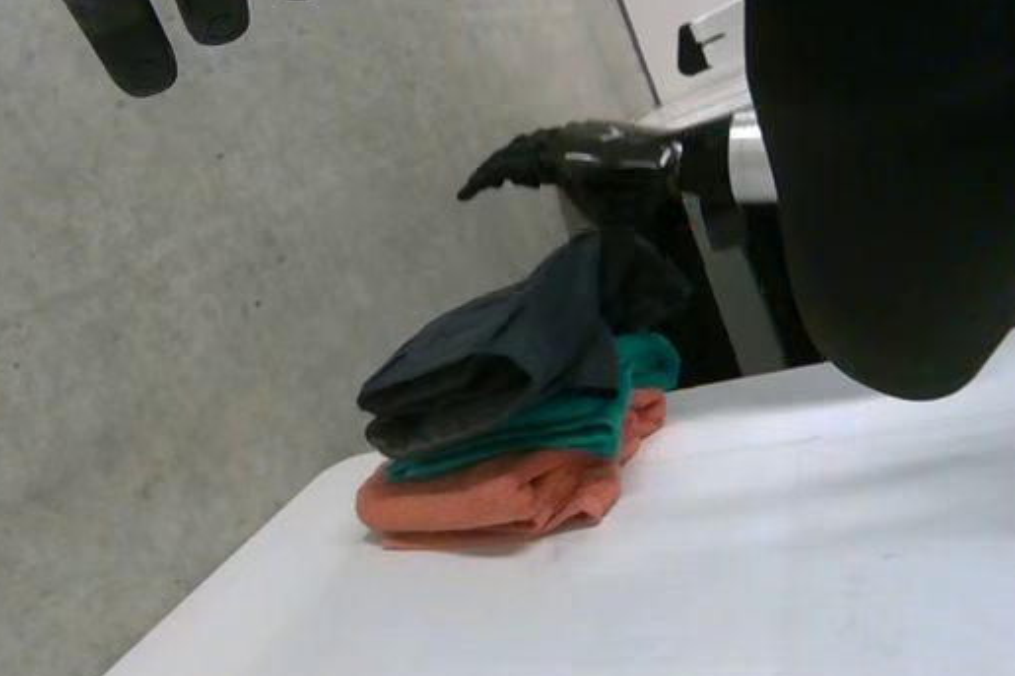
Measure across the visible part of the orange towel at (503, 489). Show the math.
Actual size ≈ 22.1 cm
Edges: (372, 527), (635, 451)
Apparent size = √((635 - 372)² + (527 - 451)²) = 274 px
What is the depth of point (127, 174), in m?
0.79
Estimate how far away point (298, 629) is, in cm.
57.0
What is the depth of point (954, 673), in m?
0.32
